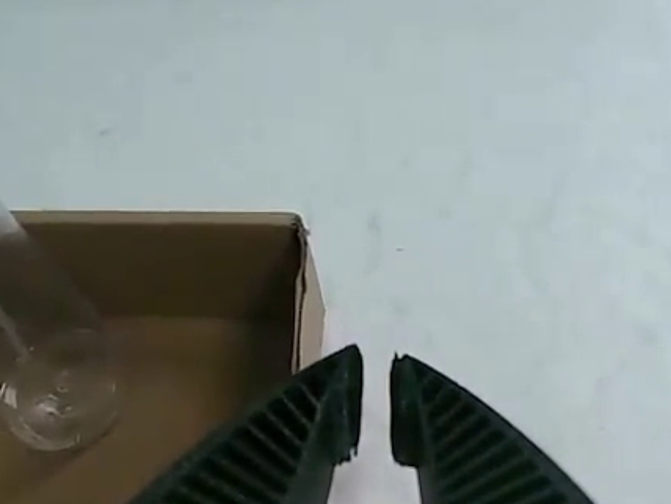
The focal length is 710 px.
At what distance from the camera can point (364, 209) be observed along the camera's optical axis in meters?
0.256

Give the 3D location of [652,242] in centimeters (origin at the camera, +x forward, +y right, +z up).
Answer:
(23.5, 10.7, 0.3)

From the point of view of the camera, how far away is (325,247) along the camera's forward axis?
249mm

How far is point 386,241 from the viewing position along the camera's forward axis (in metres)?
0.248

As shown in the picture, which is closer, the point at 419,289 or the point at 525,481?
the point at 525,481

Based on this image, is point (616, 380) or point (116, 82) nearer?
point (616, 380)

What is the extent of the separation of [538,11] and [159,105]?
0.527 ft

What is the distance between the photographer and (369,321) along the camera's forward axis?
23.2 centimetres

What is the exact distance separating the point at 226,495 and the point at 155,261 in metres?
0.120

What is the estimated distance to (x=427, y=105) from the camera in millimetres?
278

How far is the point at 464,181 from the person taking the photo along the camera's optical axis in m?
0.258

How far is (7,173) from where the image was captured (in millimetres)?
282

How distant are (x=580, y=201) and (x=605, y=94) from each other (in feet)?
0.170

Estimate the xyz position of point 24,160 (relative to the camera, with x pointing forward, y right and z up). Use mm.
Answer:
(285, -119, 34)

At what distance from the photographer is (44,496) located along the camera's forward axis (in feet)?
0.700

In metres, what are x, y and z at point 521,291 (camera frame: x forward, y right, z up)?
(0.231, 0.061, -0.013)

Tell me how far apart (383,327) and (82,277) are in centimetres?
9.3

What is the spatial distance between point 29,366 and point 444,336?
130 millimetres

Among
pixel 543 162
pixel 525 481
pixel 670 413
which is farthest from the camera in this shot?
pixel 543 162

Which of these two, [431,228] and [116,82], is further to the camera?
[116,82]

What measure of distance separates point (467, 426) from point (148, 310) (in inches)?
5.78

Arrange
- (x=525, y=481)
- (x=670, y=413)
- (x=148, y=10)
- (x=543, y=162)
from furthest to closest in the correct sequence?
(x=148, y=10), (x=543, y=162), (x=670, y=413), (x=525, y=481)

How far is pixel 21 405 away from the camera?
22.5 cm
